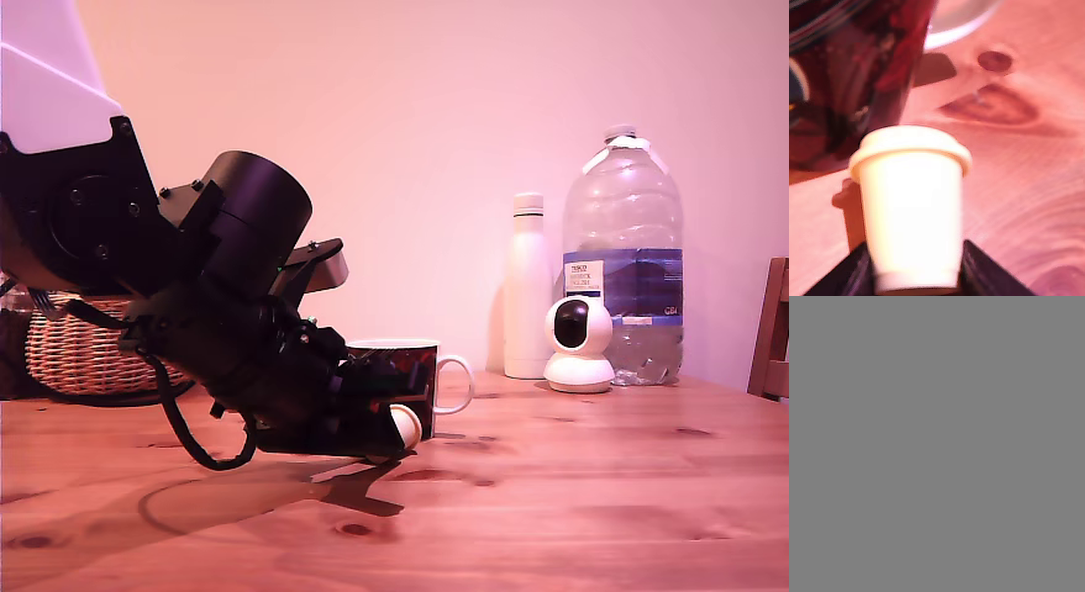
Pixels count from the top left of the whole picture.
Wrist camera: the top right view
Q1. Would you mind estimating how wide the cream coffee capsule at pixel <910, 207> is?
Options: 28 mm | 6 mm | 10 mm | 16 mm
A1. 28 mm

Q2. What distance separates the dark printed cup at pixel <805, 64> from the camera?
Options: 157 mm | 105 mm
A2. 105 mm

